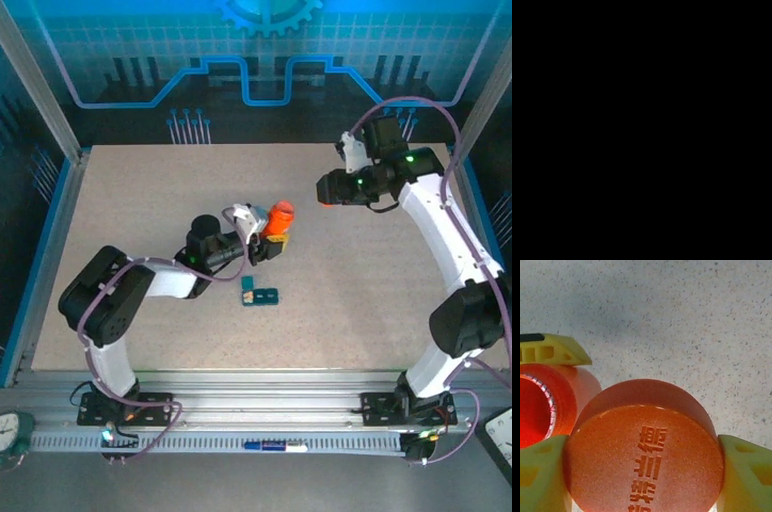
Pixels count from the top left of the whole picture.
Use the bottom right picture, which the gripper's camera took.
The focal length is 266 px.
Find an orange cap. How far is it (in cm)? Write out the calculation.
Pixel: (643, 452)
Edges: (565, 445), (720, 445)
Span in pixels = 720 - 565 = 155 px
Real span: about 4.7 cm
Distance = focal length * real span / span in pixels = 266 * 4.7 / 155 = 8.1 cm
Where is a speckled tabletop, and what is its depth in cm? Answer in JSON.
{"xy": [707, 276], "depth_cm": 32.8}
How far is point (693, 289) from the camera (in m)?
0.334
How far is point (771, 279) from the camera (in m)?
0.297
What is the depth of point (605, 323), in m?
0.386
